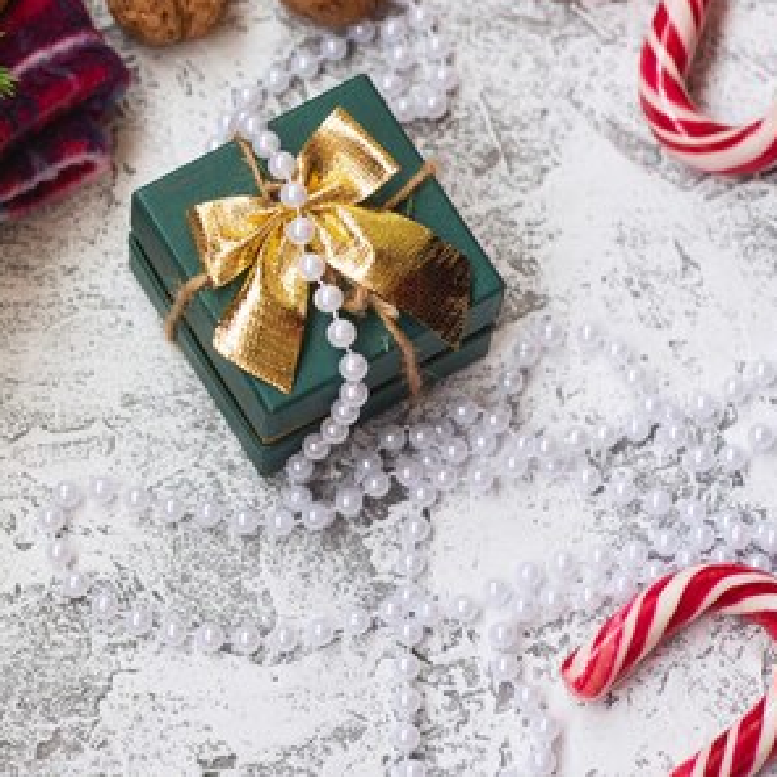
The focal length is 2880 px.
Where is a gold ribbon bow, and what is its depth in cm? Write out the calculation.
Location: (339, 240)
Opposite edges: (182, 287), (460, 253)
Size in pixels = sqrt((460 - 182)^2 + (287 - 253)^2) = 280 px
Physical size ≈ 7.6 cm
Depth = focal length * physical size / size in pixels = 2880 * 7.6 / 280 = 78.2 cm
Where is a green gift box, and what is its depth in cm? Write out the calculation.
Location: (318, 360)
Opposite edges: (129, 250), (497, 313)
Size in pixels = sqrt((497 - 129)^2 + (313 - 250)^2) = 373 px
Physical size ≈ 10.3 cm
Depth = focal length * physical size / size in pixels = 2880 * 10.3 / 373 = 79.5 cm
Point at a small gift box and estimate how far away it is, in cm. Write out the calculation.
Location: (271, 297)
Opposite edges: (150, 292), (481, 250)
Size in pixels = sqrt((481 - 150)^2 + (292 - 250)^2) = 334 px
Physical size ≈ 9.1 cm
Depth = focal length * physical size / size in pixels = 2880 * 9.1 / 334 = 78.5 cm
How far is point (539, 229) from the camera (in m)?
0.834
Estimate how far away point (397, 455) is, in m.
0.813
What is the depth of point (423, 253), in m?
0.775
